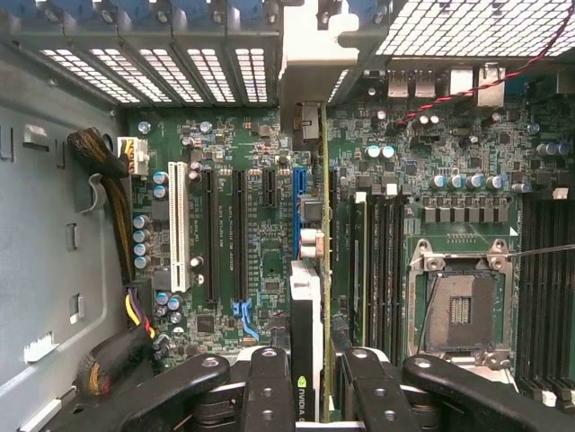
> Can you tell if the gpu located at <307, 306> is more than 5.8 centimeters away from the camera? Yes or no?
yes
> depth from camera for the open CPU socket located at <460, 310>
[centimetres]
approx. 25.3 centimeters
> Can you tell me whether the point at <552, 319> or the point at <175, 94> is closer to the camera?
the point at <175, 94>
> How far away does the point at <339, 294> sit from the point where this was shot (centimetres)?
approx. 24.9 centimeters
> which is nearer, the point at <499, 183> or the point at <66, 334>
the point at <66, 334>
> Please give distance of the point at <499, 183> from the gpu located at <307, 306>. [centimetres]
approx. 18.8 centimeters
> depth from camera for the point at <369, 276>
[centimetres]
approx. 24.7 centimeters
